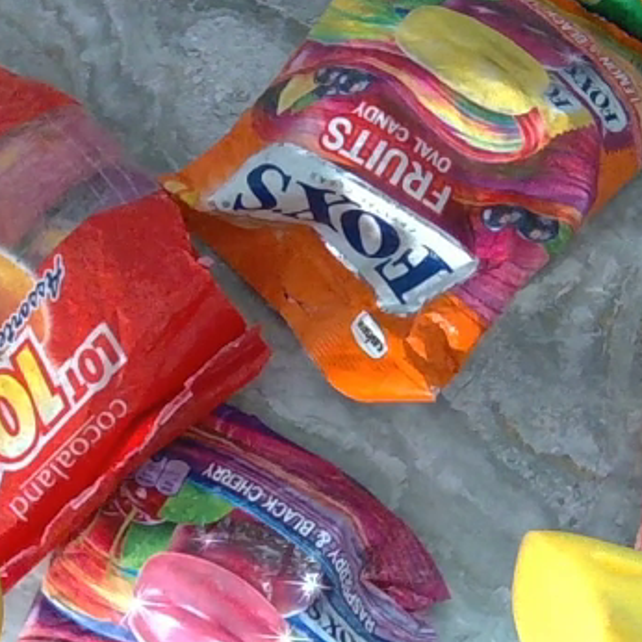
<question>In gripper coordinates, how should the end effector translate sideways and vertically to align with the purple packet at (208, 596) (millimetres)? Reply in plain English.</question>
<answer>It's 12 mm left and 92 mm down.</answer>
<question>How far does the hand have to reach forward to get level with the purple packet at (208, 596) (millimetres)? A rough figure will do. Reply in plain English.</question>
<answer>Around 80 mm to go.</answer>
